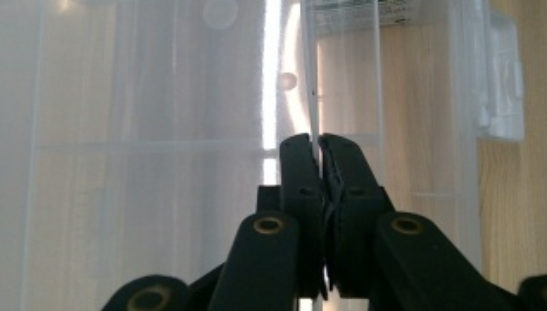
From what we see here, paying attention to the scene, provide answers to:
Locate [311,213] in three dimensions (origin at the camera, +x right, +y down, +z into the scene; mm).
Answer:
(8, 12, 81)

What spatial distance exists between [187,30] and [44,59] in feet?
0.319

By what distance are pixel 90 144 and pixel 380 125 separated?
18.9 cm

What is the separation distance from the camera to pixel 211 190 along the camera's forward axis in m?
0.190

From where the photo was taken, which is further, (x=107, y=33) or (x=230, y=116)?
(x=107, y=33)

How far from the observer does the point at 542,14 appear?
243 millimetres

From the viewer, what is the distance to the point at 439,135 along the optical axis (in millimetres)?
256

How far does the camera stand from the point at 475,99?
16.3 centimetres

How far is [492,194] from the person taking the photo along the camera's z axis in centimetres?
24.4

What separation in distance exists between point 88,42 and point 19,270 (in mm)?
143

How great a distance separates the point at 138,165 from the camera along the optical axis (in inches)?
8.12

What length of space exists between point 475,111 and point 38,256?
251mm

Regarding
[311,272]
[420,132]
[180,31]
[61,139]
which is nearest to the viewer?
[311,272]

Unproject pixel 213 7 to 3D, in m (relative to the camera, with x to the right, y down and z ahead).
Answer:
(-0.031, -0.077, 0.193)

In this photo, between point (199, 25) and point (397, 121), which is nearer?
point (199, 25)

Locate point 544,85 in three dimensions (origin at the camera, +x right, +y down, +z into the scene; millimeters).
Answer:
(177, -46, 240)

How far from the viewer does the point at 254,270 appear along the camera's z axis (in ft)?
0.204

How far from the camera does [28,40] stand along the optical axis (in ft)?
0.747

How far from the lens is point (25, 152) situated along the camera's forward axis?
8.96 inches

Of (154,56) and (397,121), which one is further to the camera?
(397,121)

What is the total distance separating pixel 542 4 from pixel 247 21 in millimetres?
204

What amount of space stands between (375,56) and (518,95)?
0.102m

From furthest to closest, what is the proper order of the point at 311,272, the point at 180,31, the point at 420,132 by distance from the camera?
the point at 420,132, the point at 180,31, the point at 311,272
